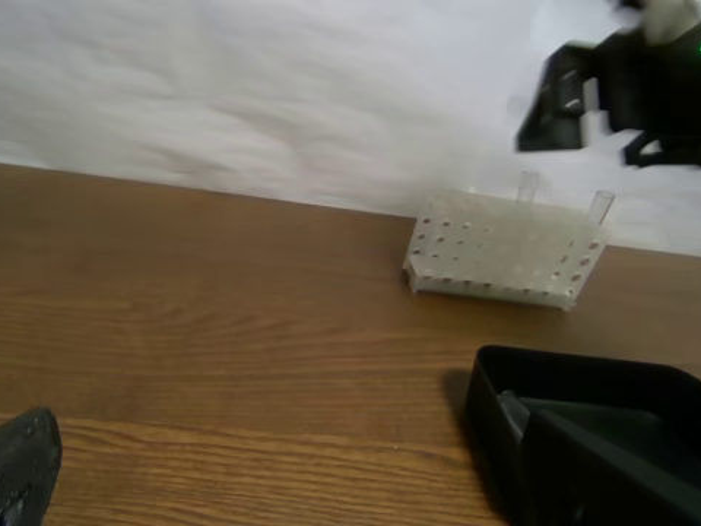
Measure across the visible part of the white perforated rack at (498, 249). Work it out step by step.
True size ~ 18.6 cm
Opposite edges: (416, 225), (603, 247)
Size in the image = sqrt((603 - 416)**2 + (247 - 225)**2) = 188 px
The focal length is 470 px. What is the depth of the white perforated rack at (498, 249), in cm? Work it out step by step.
Distance from the camera = focal length * true size / size in the image = 470 * 18.6 / 188 = 46.5 cm
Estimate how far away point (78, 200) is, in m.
0.543
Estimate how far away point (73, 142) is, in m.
0.593
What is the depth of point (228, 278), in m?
0.456
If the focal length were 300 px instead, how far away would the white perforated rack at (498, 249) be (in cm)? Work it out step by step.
Distance from the camera = focal length * true size / size in the image = 300 * 18.6 / 188 = 29.7 cm
